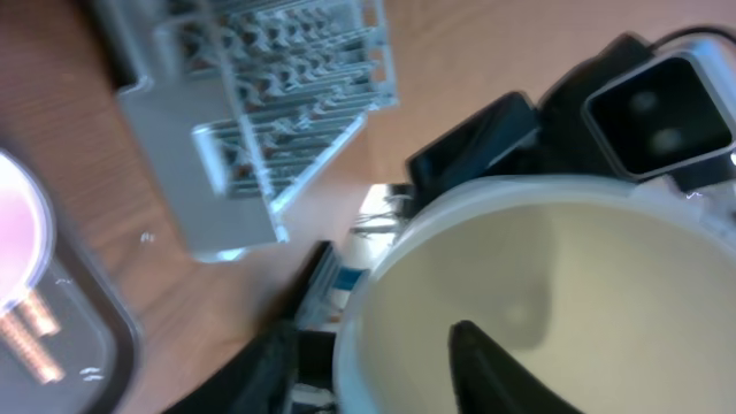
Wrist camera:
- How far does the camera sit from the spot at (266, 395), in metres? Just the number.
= 0.072
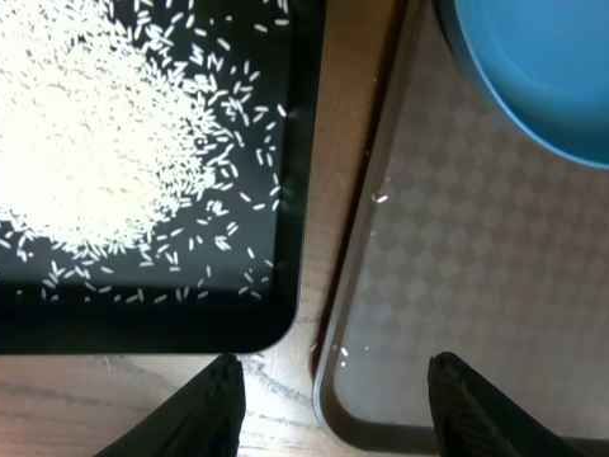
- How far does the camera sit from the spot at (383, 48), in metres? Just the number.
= 0.217
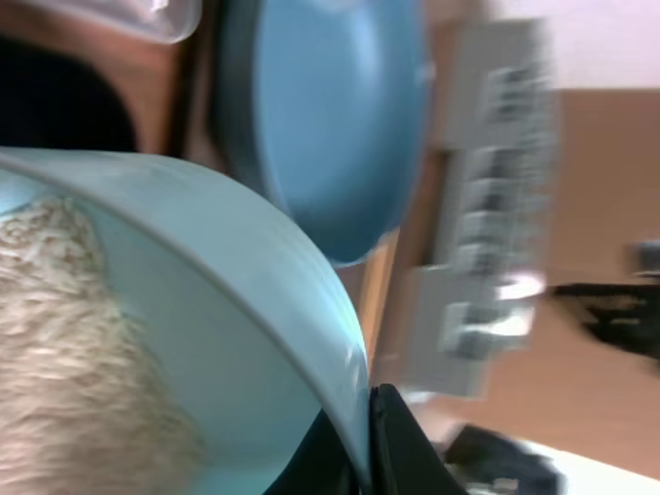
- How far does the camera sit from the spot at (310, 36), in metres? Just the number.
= 0.291
